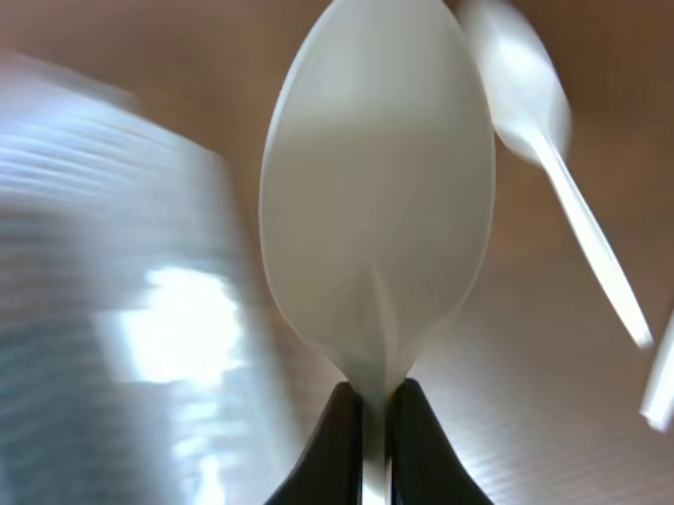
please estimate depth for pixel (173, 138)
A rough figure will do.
27 cm

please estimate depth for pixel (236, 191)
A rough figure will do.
26 cm

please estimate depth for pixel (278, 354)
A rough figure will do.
26 cm

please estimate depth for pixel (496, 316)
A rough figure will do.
23 cm

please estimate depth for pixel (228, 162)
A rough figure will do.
26 cm

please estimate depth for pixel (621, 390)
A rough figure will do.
21 cm

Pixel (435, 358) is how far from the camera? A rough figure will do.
24 cm

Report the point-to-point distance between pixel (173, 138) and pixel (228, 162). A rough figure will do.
4 cm

